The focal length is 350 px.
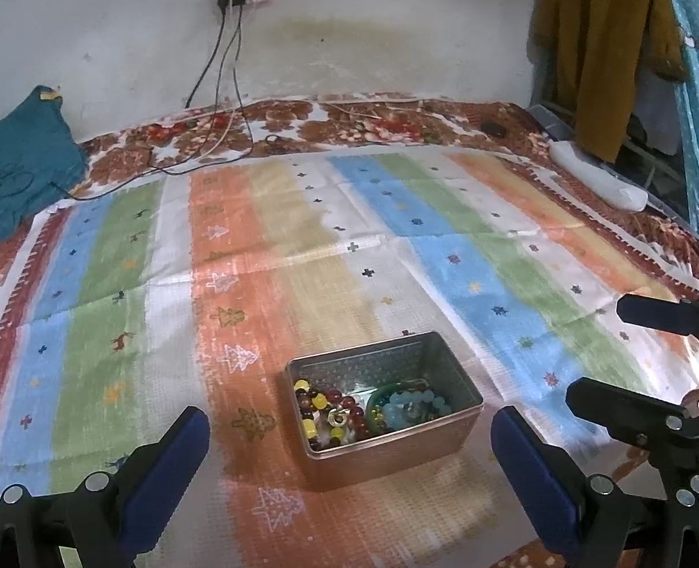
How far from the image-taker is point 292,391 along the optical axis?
0.253 meters

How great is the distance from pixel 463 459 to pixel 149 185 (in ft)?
2.518

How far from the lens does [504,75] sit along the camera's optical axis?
1.148 meters

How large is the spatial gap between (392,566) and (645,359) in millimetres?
460

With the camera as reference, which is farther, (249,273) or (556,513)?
(249,273)

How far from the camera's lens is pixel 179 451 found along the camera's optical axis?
0.278 ft

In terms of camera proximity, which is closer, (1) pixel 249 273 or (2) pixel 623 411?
(2) pixel 623 411

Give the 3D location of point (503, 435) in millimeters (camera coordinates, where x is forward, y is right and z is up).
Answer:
(97, 50, -48)

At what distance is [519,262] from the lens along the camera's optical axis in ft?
1.754

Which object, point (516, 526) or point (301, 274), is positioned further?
point (301, 274)

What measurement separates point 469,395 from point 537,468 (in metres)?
0.198

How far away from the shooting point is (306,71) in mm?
980

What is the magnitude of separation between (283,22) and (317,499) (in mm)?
1174

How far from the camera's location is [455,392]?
285mm

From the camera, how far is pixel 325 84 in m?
1.029

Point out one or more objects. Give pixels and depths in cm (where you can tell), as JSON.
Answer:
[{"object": "small open metal tin", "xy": [448, 380], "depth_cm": 29.4}, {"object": "teal garment", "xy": [14, 165]}, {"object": "floral bedspread", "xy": [372, 122], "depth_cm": 99.0}, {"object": "white power strip", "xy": [599, 177], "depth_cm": 86.7}, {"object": "striped mat", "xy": [253, 258], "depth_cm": 48.3}]

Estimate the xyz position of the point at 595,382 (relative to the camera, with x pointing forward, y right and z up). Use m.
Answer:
(0.107, 0.095, -0.036)

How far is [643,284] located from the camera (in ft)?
1.735
